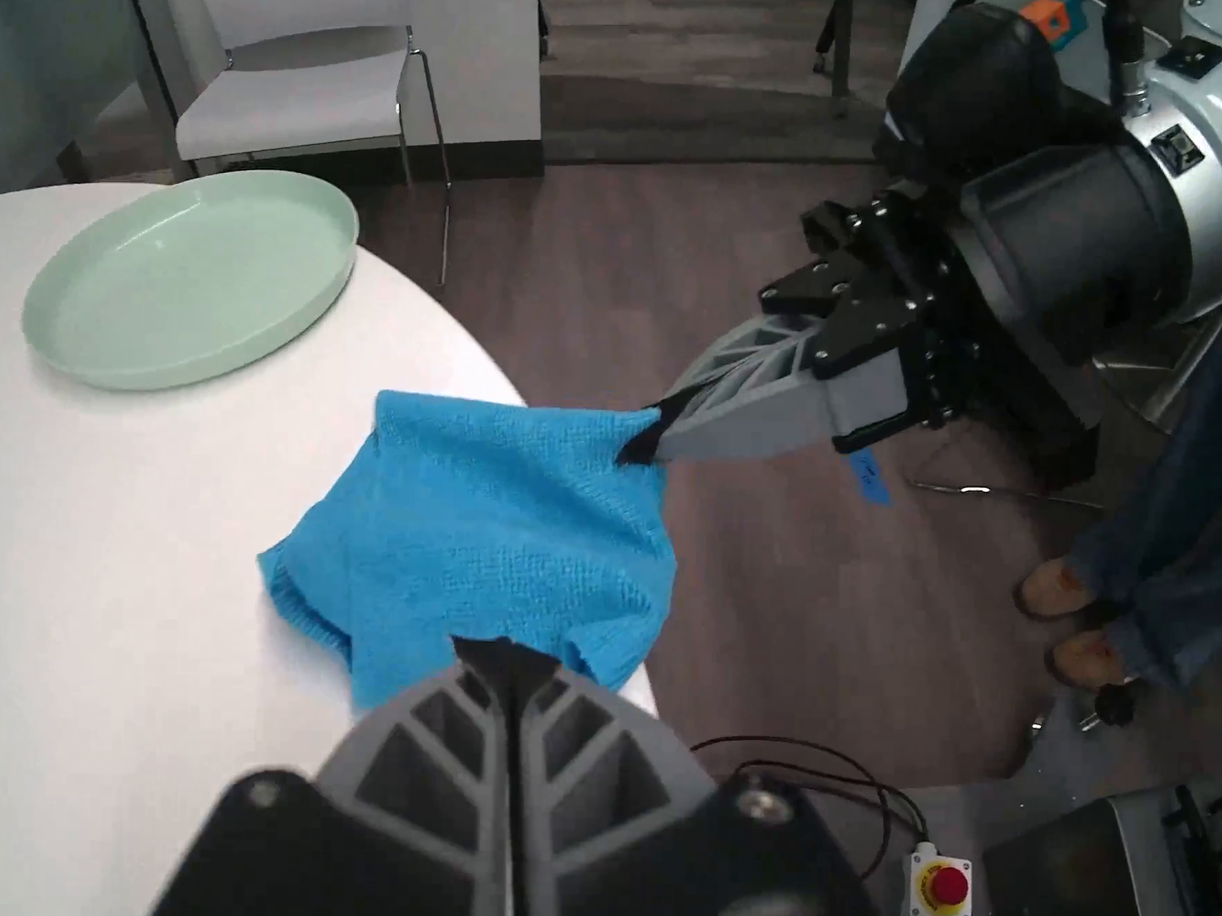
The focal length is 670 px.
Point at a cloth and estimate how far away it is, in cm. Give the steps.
Location: (479, 517)
Edges: (258, 560), (663, 525)
Apparent size = sqrt((663 - 258)^2 + (560 - 525)^2) = 407 px
Actual size: about 14.1 cm
Distance = focal length * actual size / apparent size = 670 * 14.1 / 407 = 23.2 cm
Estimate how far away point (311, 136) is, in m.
1.238
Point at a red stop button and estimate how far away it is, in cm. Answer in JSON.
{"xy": [950, 883], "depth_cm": 62.9}
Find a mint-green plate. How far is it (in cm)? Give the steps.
Location: (210, 271)
Edges: (29, 342), (358, 219)
Apparent size = sqrt((358 - 29)^2 + (342 - 219)^2) = 351 px
Actual size: about 18.3 cm
Distance = focal length * actual size / apparent size = 670 * 18.3 / 351 = 34.9 cm
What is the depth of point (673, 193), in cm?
185.7
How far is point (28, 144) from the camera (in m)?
1.119
